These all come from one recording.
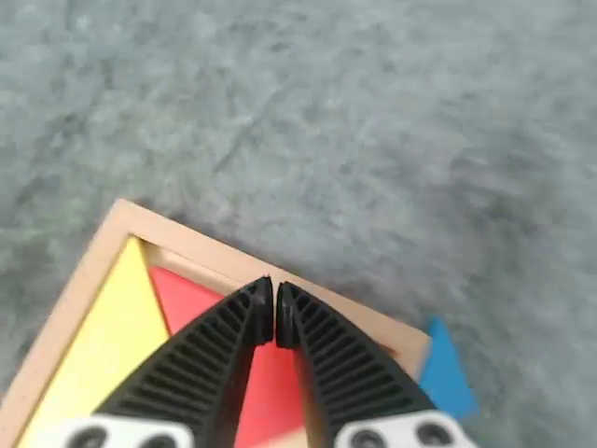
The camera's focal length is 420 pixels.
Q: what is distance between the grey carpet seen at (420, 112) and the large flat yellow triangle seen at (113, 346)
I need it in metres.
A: 0.144
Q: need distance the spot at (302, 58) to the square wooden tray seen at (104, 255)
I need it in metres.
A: 0.107
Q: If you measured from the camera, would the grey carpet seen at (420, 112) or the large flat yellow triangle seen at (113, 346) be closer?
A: large flat yellow triangle
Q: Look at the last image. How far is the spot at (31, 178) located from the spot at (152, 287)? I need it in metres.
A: 0.063
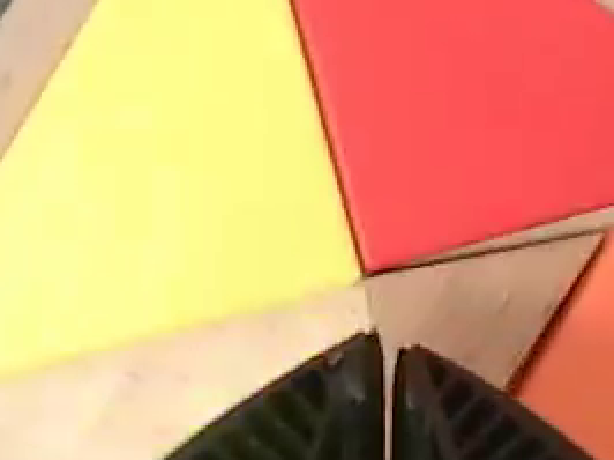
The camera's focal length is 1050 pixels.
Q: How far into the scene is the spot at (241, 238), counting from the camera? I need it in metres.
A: 0.149
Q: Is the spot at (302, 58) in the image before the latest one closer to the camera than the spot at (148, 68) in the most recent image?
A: no
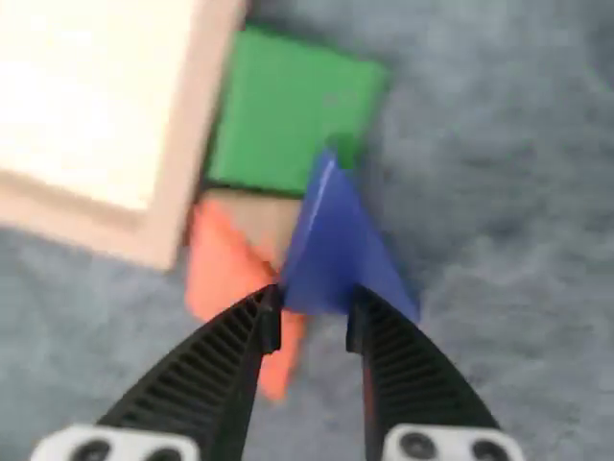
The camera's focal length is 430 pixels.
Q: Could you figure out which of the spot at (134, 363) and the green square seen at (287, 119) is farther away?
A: spot at (134, 363)
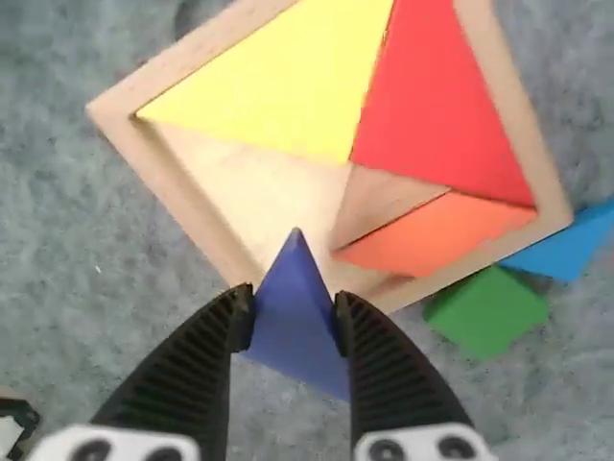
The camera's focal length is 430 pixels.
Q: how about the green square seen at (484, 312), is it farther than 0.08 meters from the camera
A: yes
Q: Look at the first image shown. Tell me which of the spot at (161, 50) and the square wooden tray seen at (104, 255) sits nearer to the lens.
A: square wooden tray seen at (104, 255)
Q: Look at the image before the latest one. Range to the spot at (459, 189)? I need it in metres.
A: 0.118
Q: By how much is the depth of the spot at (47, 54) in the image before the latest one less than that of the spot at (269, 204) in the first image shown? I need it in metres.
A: 0.058
